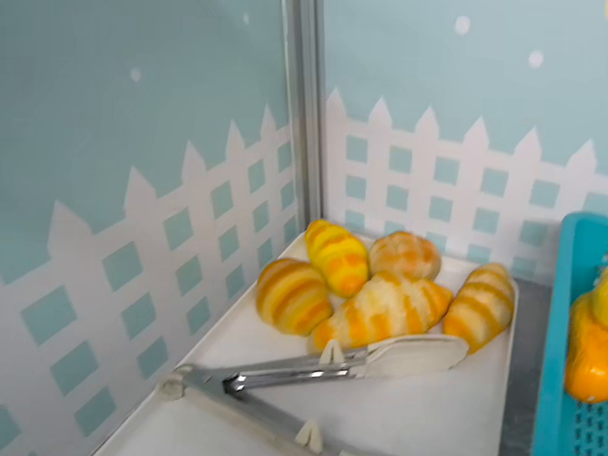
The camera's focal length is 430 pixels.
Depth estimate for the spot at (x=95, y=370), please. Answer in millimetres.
Roughly 388 millimetres from the viewpoint.
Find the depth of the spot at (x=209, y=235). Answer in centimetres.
Looks like 47.2 centimetres.
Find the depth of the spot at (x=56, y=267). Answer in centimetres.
Somewhere near 34.5 centimetres.
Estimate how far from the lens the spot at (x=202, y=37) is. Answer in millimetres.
Roughly 412 millimetres.
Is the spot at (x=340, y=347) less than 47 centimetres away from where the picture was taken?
Yep.
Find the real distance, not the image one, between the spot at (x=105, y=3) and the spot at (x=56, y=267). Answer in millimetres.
That's roughly 170 millimetres.
